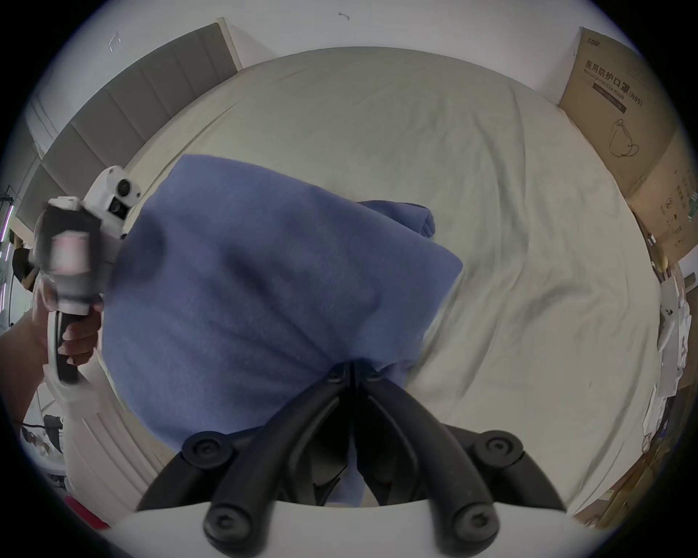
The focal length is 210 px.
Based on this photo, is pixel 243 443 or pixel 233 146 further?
pixel 233 146

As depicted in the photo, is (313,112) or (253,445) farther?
(313,112)

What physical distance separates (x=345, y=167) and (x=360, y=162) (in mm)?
14

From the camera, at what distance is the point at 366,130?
0.174 metres

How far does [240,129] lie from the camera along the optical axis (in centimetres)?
21.1

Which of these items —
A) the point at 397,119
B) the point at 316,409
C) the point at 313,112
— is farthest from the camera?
the point at 313,112

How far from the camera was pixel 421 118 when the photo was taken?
7.16 inches

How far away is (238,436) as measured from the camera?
0.051m

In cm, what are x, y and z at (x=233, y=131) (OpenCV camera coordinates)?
(-16.4, -21.0, 21.3)

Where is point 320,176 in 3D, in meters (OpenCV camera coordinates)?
(-0.023, -0.084, 0.154)

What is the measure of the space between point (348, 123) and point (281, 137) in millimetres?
75

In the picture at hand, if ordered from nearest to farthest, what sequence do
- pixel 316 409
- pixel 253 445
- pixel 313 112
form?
pixel 253 445 → pixel 316 409 → pixel 313 112

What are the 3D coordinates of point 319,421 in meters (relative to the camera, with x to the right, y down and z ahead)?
(-0.011, 0.052, 0.064)

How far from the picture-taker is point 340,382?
0.086 metres

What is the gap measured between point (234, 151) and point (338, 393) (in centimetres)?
26.3

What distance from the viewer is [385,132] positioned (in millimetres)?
171

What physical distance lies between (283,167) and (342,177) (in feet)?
0.198

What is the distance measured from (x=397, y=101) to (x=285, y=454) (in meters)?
0.335

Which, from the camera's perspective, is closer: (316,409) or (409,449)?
(409,449)

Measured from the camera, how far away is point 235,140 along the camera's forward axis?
200 mm

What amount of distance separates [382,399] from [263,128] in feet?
0.974

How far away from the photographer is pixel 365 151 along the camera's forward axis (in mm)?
161

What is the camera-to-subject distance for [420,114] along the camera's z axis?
185mm
